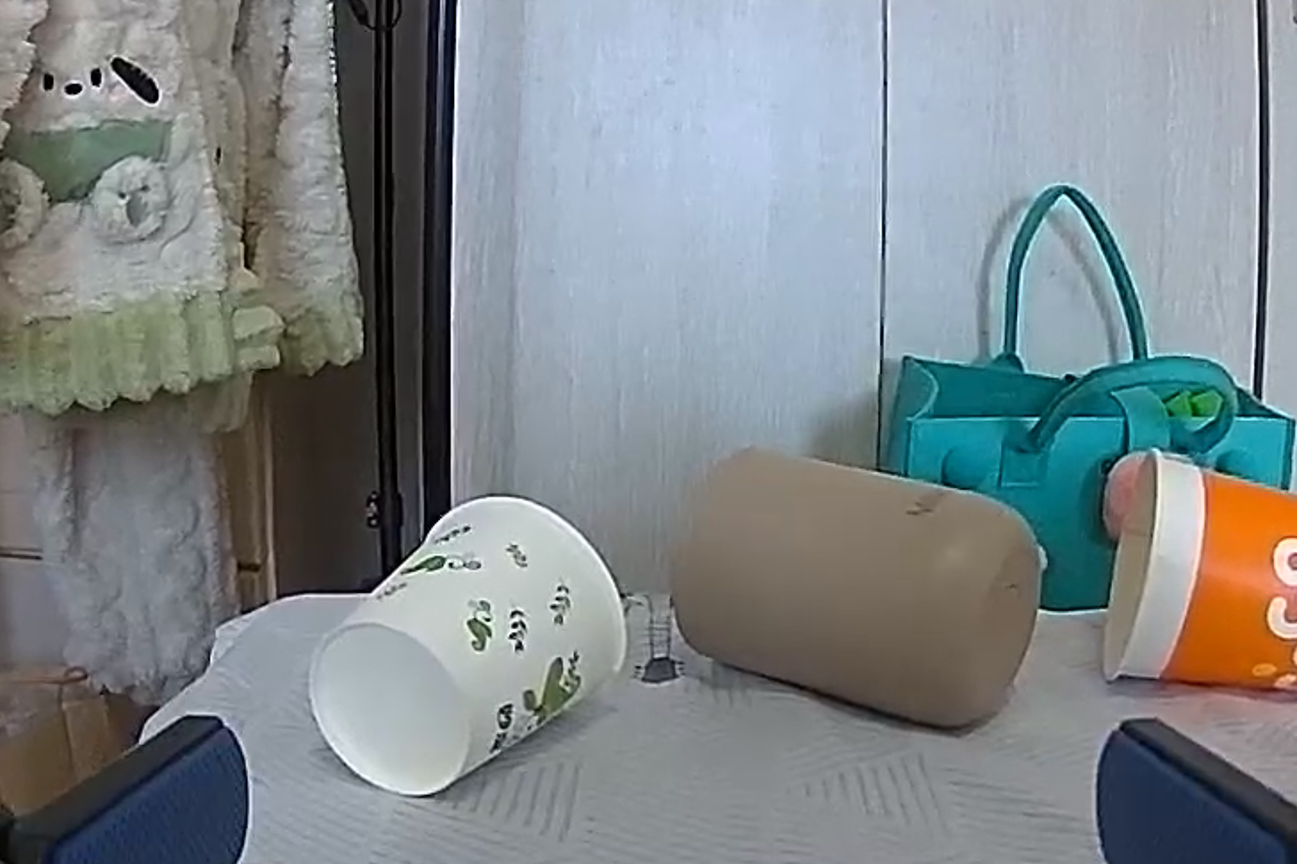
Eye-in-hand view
The orange cup at (1240, 585) doesn't move, so does the teal bag at (1032, 440) have to travel farther from the camera or closer to the camera to get to it?
closer
Is a finger opening of 10 cm too small for the white paper cup at (497, 626)?
no
Determine if the orange cup at (1240, 585) sits right or left of the white paper cup at (497, 626) in the picture.
right
Horizontally in the photo, is the path from the white paper cup at (497, 626) to the teal bag at (1032, 440) to the right or to the left?
right
to bring the white paper cup at (497, 626) to the teal bag at (1032, 440), closer to camera or farther from camera?
farther
Tell me whether the orange cup at (1240, 585) needs to go down or up in the image to reach the teal bag at (1032, 440).
up
